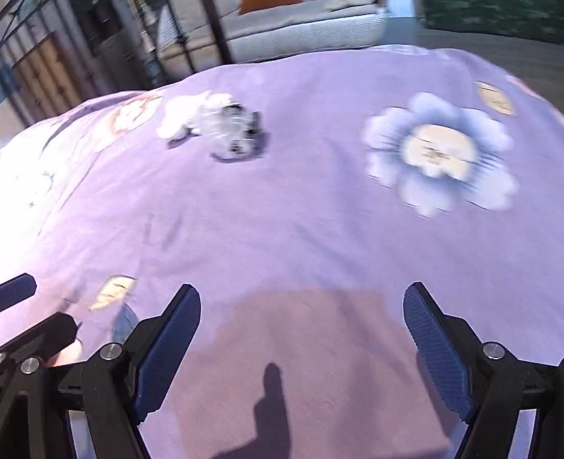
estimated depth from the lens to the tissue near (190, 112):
34.0 centimeters
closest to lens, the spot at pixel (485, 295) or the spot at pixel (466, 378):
The spot at pixel (466, 378)
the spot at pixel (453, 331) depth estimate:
7.9 centimeters
